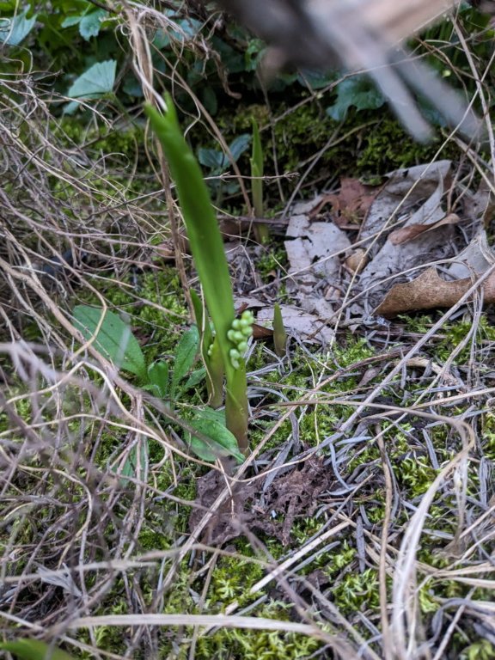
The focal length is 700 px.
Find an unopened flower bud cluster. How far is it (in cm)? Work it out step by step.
Pixel: (240, 336)
Edge pixels: (234, 368), (247, 309)
Size in pixels = √((247 - 234)² + (368 - 309)²) = 60 px
True size ≈ 2.2 cm
Depth = focal length · true size / size in pixels = 700 · 2.2 / 60 = 25.7 cm
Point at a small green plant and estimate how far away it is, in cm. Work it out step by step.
Pixel: (207, 264)
Edge pixels: (166, 96), (246, 449)
Size in pixels = √((246 - 166)² + (449 - 96)²) = 362 px
True size ≈ 12.7 cm
Depth = focal length · true size / size in pixels = 700 · 12.7 / 362 = 24.6 cm
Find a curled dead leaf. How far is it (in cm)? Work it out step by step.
Pixel: (419, 229)
Edge pixels: (388, 240), (458, 216)
Size in pixels = √((458 - 388)² + (240 - 216)²) = 74 px
True size ≈ 4.0 cm
Depth = focal length · true size / size in pixels = 700 · 4.0 / 74 = 37.8 cm
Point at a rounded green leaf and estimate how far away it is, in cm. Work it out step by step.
Pixel: (111, 338)
Edge pixels: (76, 306), (146, 378)
Size in pixels = √((146 - 76)² + (378 - 306)²) = 100 px
True size ≈ 4.7 cm
Depth = focal length · true size / size in pixels = 700 · 4.7 / 100 = 32.9 cm
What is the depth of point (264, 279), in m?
0.402
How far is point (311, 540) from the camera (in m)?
0.269
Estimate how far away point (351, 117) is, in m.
0.442
